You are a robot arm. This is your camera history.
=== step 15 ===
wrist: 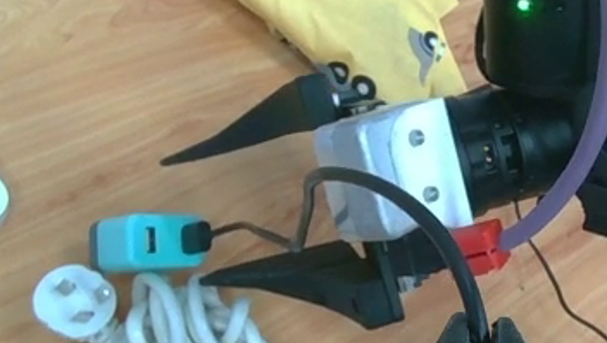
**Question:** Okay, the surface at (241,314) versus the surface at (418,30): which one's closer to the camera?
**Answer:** The surface at (241,314).

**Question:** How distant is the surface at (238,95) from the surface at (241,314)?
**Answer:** Approximately 0.170m.

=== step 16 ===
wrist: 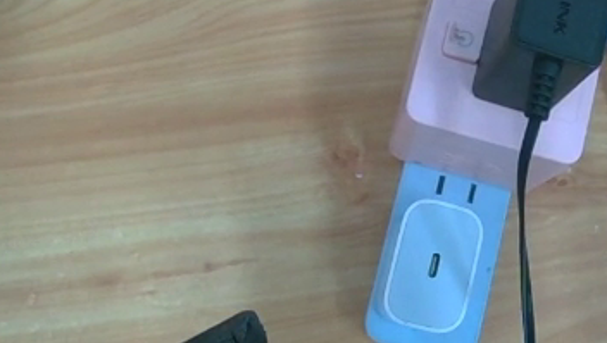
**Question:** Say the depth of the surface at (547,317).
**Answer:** Approximately 0.303m.

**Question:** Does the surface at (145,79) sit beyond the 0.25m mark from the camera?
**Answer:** Yes.

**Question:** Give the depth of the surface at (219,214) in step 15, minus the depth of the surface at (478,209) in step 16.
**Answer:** 0.186m.

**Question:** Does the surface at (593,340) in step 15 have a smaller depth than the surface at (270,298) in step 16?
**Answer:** No.

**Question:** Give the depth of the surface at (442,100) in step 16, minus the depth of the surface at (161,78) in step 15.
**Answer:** -0.271m.

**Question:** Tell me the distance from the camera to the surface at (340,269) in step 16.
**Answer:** Approximately 0.310m.

